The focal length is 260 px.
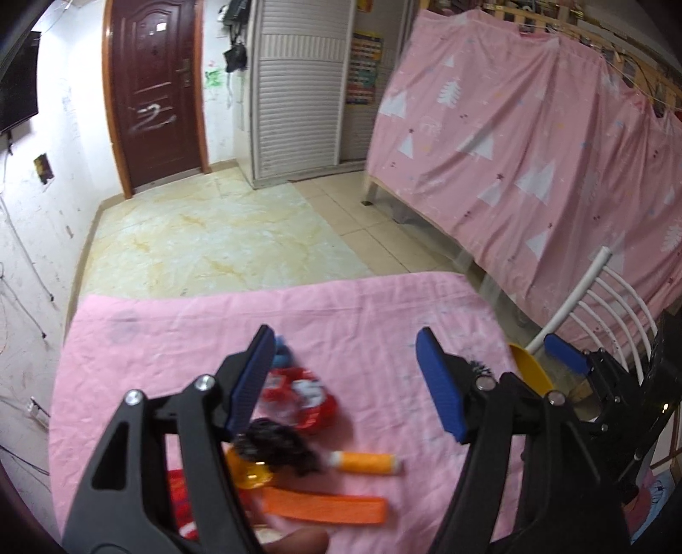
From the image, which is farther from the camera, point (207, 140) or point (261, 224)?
point (207, 140)

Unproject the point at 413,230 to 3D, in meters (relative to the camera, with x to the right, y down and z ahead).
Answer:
(0.466, -0.265, 1.723)

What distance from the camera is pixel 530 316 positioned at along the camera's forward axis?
103.7 centimetres

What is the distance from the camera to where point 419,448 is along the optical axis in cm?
19.1

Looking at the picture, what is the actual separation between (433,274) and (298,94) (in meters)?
1.85

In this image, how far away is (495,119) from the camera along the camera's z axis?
38.32 inches

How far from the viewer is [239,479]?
141 millimetres

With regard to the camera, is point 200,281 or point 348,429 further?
point 200,281

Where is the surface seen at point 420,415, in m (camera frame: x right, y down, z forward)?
(0.073, 0.140, 0.217)

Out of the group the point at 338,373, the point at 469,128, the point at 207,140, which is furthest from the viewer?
the point at 207,140

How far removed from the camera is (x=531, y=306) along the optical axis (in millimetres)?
1026

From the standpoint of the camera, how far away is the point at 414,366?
0.26 metres

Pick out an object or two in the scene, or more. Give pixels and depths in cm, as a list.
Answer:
- trash (299, 396): 19.1 cm
- floor (212, 242): 146.6 cm

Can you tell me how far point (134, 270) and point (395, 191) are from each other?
67.87 inches

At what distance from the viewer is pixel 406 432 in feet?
0.67

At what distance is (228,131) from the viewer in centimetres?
200.5

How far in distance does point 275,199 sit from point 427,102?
1.26 metres

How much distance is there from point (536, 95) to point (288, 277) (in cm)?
156.3
